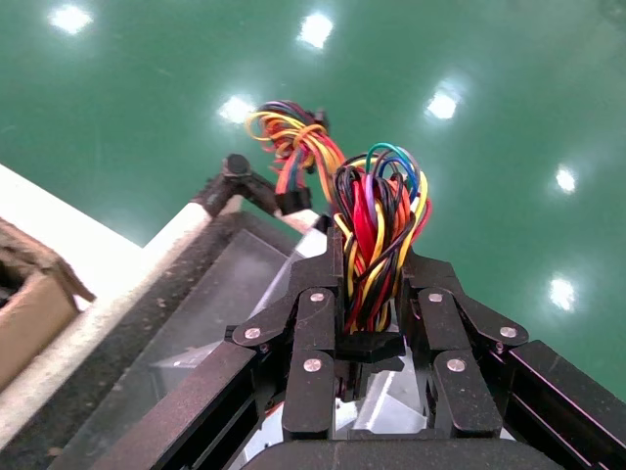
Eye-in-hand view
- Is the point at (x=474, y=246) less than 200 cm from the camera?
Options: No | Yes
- Yes
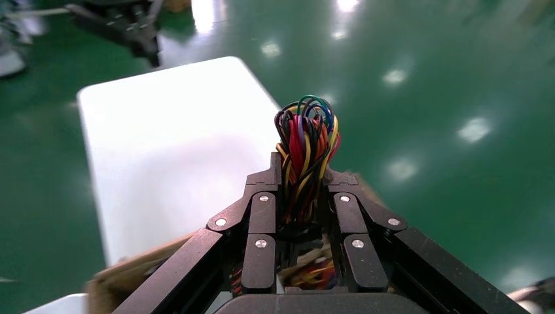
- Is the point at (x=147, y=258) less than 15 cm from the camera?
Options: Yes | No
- No
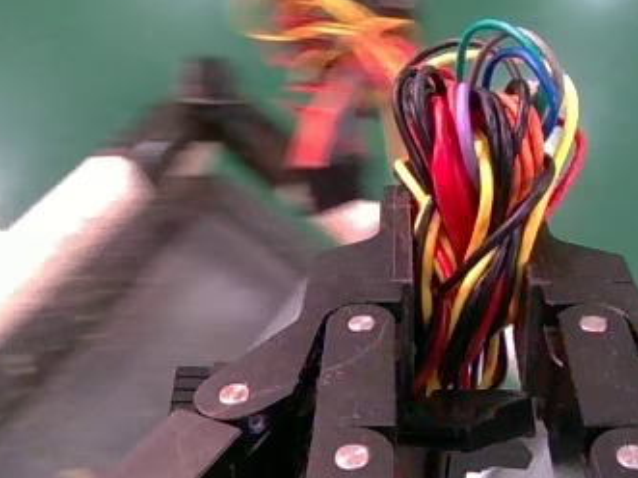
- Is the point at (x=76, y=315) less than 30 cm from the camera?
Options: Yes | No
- No
